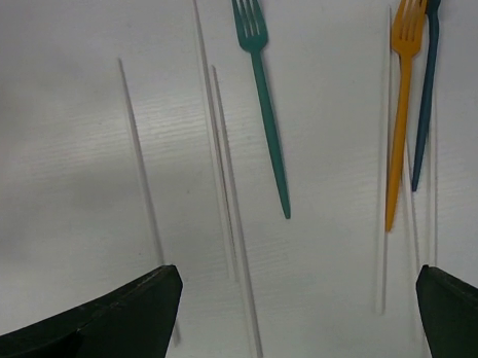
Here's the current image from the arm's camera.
closest to claw, the blue fork at 426,111 or the teal fork at 250,22: the blue fork
axial distance tip to the orange utensil: 0.225 m
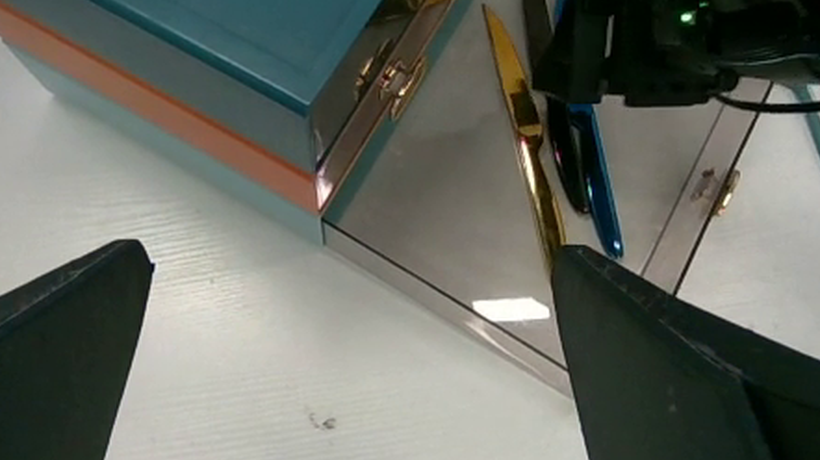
axial distance tip to the gold knife at 518,97: 0.295 m
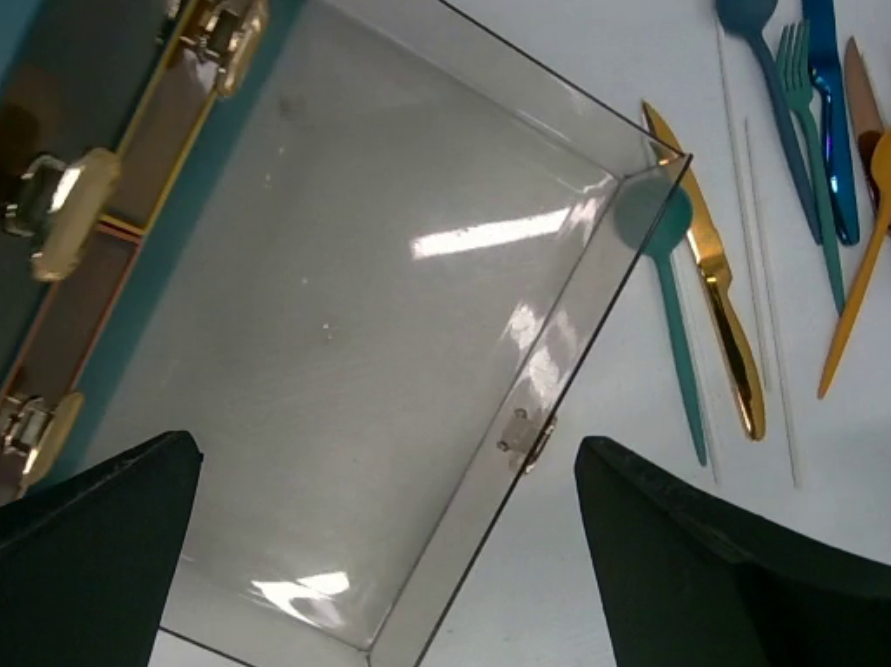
axial distance tip to the gold knife at 706,245: 0.235 m
